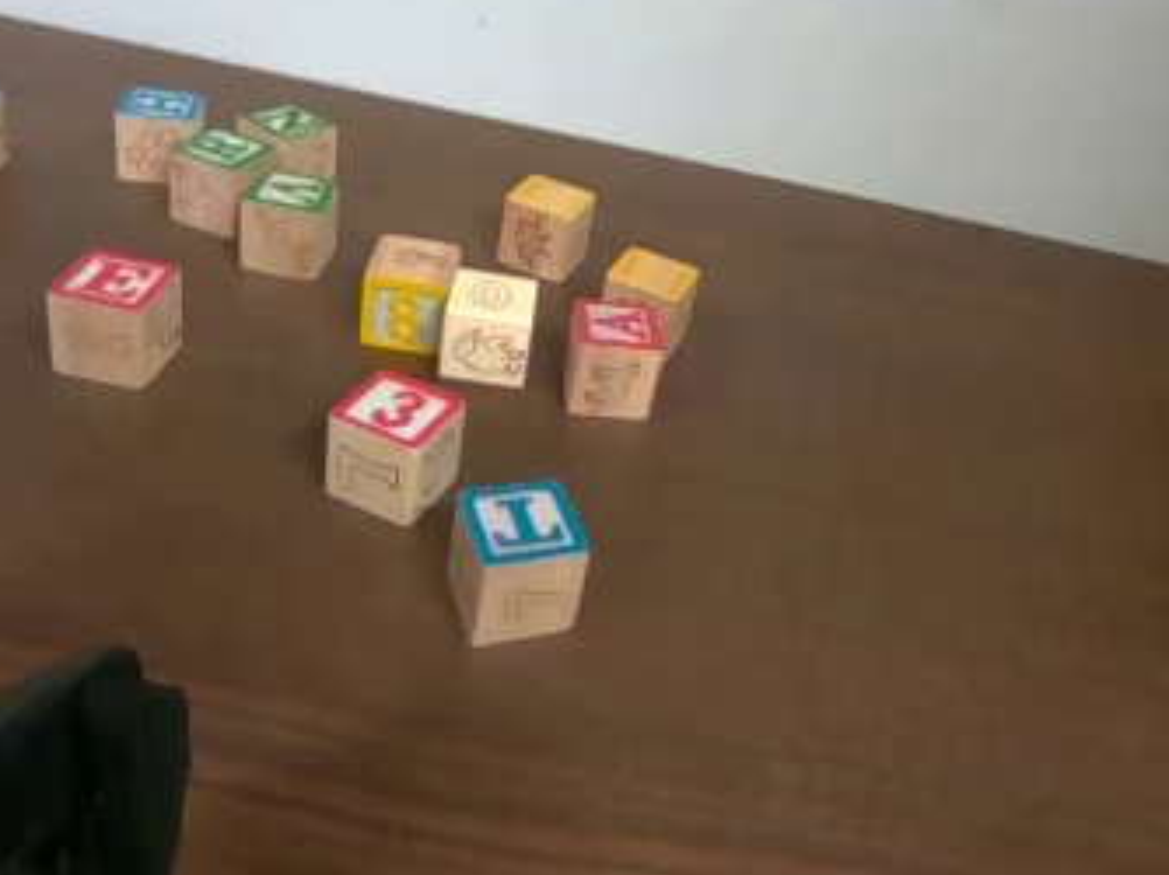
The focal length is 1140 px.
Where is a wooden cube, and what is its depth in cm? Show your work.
Pixel: (113, 299)
Edges: (113, 253), (113, 383)
Apparent span = 383 − 253 = 130 px
Physical span ≈ 4.2 cm
Depth = focal length × physical span / apparent span = 1140 × 4.2 / 130 = 36.8 cm
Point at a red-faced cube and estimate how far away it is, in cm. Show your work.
Pixel: (400, 421)
Edges: (370, 510), (417, 381)
Apparent span = √((417 − 370)² + (510 − 381)²) = 137 px
Physical span ≈ 4.0 cm
Depth = focal length × physical span / apparent span = 1140 × 4.0 / 137 = 33.3 cm
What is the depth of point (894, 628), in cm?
35.2
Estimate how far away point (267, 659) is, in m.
0.29
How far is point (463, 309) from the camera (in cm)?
39.5
